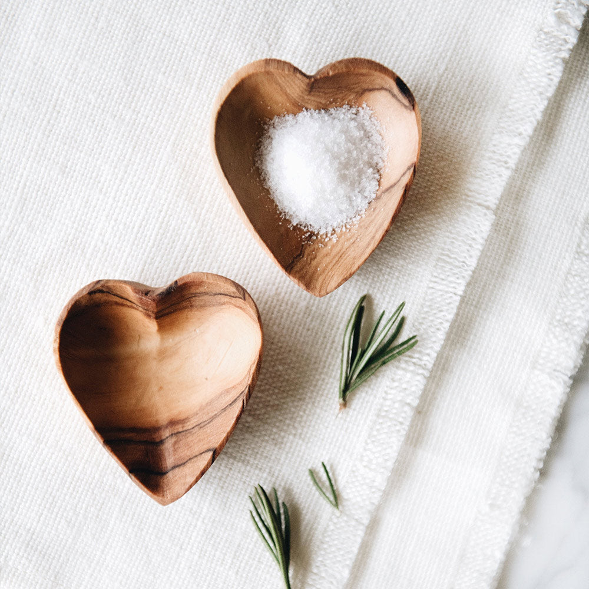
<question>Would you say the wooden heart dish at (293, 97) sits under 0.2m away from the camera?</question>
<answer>no</answer>
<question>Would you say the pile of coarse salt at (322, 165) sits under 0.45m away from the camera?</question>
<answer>yes</answer>
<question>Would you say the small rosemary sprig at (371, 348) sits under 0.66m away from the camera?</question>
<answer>yes</answer>
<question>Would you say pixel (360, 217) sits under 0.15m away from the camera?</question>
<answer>no</answer>
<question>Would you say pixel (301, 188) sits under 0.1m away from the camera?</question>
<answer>no</answer>
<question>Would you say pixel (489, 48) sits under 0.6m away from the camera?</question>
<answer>yes</answer>
